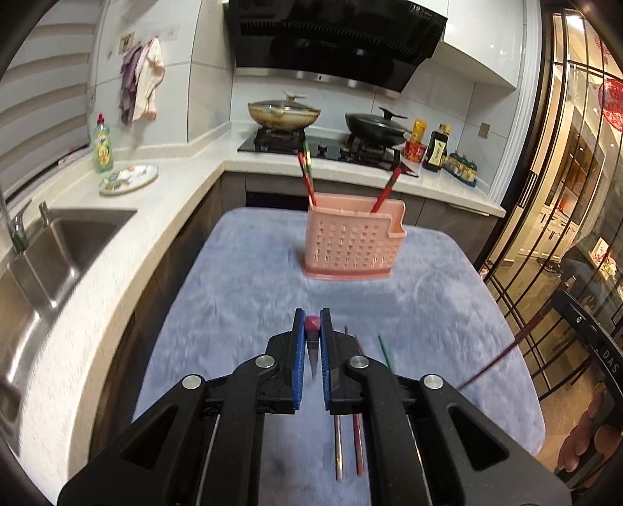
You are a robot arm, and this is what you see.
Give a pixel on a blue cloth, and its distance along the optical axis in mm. (241, 296), 399 mm
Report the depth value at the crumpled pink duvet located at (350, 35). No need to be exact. I can't see the crumpled pink duvet here.
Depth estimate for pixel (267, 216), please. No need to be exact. about 618 mm
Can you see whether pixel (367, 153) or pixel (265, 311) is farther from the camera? pixel (367, 153)
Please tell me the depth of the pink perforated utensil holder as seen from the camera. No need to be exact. about 415 mm
